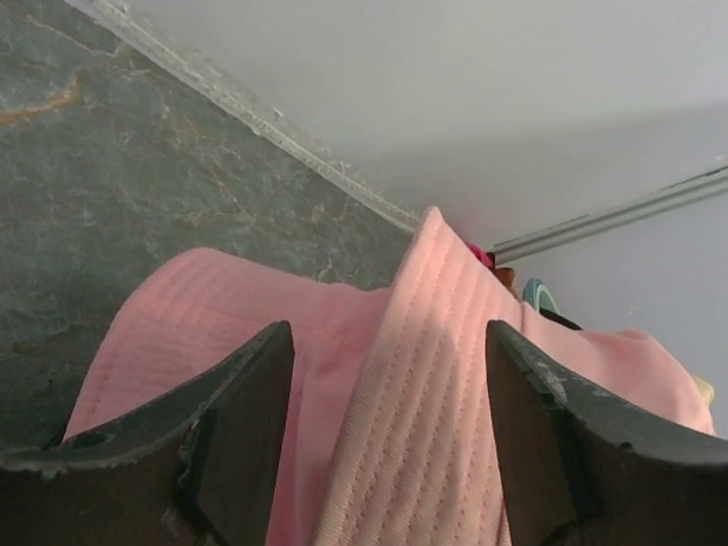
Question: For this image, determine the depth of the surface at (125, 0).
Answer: 37 cm

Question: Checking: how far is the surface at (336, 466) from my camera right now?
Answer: 13 cm

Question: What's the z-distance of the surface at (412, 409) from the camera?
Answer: 15 cm

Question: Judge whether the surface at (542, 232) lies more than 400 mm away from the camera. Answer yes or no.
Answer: yes

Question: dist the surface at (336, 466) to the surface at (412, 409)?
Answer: 3 cm

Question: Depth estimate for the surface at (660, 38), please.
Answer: 48 cm

